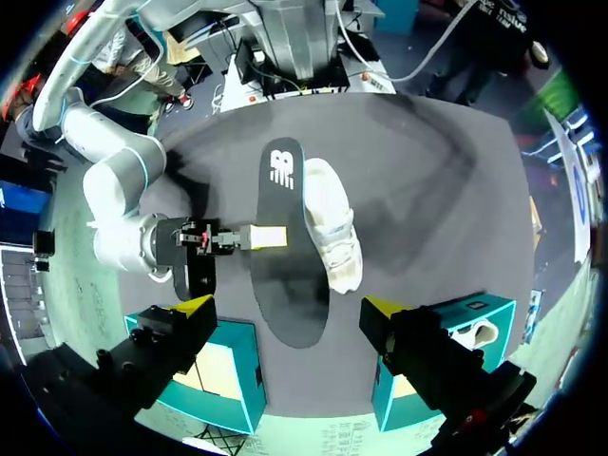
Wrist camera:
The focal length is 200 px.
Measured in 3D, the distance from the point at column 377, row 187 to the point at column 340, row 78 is 67.1 cm.
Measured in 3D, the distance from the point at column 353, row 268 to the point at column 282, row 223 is 22.1 cm.
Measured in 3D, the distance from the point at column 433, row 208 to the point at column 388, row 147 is 19.8 cm.
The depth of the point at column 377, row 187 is 45.6 cm.
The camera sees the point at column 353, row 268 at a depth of 38.8 cm.
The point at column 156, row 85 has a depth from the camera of 114.4 cm.
